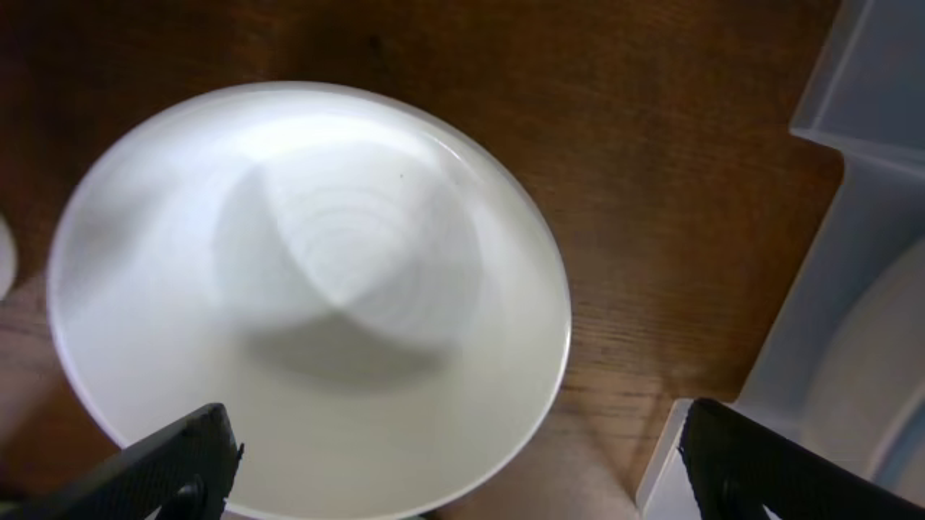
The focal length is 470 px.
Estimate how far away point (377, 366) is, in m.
0.165
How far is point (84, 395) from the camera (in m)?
0.110
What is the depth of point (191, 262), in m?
0.139
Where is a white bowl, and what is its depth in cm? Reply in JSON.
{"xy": [307, 275], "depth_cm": 15.6}
